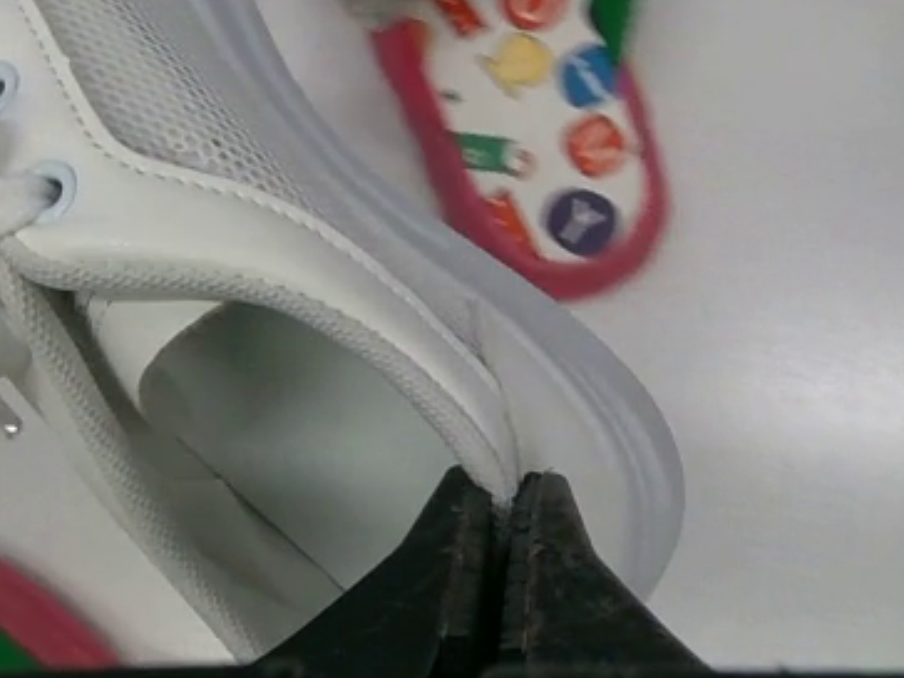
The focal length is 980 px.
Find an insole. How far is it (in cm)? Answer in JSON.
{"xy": [522, 70], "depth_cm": 35.4}
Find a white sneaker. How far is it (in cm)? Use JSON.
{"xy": [13, 45], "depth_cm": 14.5}
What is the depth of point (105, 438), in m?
0.15
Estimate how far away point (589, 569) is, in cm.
10.0
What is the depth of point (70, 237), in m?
0.14
